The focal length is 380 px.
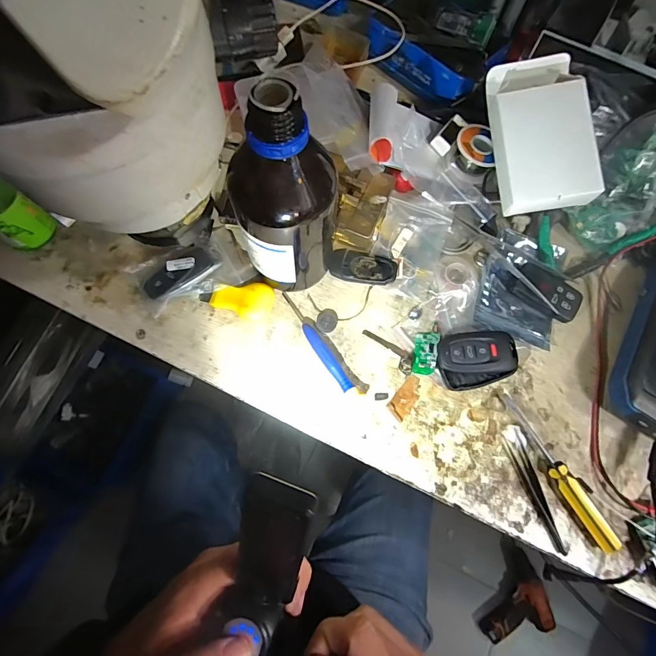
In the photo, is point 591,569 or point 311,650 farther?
point 591,569

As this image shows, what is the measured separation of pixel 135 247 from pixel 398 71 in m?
0.359

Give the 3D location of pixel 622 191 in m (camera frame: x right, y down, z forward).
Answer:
(0.287, -0.132, 0.361)

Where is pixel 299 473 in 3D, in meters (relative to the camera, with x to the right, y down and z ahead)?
(-0.075, 0.389, 1.008)

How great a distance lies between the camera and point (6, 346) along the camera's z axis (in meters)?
0.617

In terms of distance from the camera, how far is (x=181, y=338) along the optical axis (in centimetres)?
34.9

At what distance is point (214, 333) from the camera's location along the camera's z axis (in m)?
0.352

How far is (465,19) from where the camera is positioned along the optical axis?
1.416 ft

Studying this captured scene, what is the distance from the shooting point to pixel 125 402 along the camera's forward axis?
0.959m

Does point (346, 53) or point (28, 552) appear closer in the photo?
point (346, 53)

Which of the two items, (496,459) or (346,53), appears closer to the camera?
(496,459)

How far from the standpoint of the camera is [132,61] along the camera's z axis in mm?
91

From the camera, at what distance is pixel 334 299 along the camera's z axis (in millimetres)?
367

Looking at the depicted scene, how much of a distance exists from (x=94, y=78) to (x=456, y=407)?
33.1cm

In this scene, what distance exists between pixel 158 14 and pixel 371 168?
1.015 feet

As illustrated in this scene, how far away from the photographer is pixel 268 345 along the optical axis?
0.351 meters

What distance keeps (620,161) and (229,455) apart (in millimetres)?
640

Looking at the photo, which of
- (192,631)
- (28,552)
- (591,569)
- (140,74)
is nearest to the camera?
(140,74)

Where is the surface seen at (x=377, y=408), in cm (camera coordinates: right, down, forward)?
(4.4, 7.3, 33.6)

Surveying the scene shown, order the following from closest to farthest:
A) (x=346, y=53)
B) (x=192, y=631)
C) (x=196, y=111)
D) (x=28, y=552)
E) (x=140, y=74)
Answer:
(x=140, y=74), (x=196, y=111), (x=192, y=631), (x=346, y=53), (x=28, y=552)

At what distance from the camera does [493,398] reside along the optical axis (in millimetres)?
342

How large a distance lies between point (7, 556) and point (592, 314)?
4.007 feet
